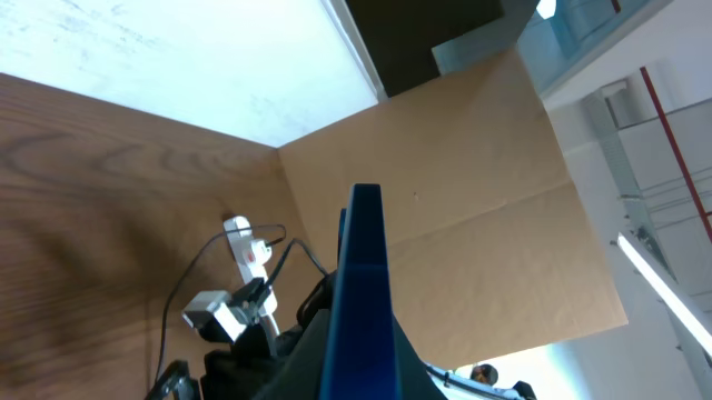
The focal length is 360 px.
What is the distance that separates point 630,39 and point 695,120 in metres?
1.24

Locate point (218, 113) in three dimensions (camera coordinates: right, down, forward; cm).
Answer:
(-28.5, -17.6, 73.3)

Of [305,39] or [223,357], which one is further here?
[305,39]

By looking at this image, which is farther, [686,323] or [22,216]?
[686,323]

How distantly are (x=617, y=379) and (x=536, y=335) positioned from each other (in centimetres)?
310.2

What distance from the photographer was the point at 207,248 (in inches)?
25.40

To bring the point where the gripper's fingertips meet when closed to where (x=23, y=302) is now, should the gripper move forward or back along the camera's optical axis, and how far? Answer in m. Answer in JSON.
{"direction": "forward", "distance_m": 0.251}

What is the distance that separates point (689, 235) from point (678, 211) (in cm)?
18.8

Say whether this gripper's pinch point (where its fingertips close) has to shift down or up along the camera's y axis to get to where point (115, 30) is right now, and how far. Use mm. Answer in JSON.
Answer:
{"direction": "up", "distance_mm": 226}

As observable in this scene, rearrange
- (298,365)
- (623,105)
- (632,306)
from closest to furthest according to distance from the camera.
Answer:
(298,365) < (623,105) < (632,306)

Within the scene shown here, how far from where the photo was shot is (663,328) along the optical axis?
10.196 ft

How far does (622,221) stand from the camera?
124.14 inches

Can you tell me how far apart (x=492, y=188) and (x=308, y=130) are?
22.00 inches

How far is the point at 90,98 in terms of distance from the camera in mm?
511

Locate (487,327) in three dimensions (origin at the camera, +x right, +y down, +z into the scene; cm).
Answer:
(37.0, 36.4, 103.1)

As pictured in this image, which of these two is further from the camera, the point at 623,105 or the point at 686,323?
the point at 623,105

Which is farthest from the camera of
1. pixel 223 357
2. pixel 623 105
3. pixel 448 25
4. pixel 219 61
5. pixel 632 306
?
pixel 632 306

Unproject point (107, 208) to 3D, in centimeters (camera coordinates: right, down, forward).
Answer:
(-33.3, 1.0, 47.4)

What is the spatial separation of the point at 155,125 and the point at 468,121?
2.542 ft

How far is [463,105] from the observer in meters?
1.02

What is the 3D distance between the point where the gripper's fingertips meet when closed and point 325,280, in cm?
27.3

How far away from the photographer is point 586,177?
321.1 cm

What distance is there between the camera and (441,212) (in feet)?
3.43

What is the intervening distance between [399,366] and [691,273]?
11.903 ft

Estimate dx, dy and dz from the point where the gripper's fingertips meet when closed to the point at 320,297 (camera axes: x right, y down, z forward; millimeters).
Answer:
(-36, 61, 257)

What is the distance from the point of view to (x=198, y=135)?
75.1 cm

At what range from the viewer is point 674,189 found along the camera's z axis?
2671mm
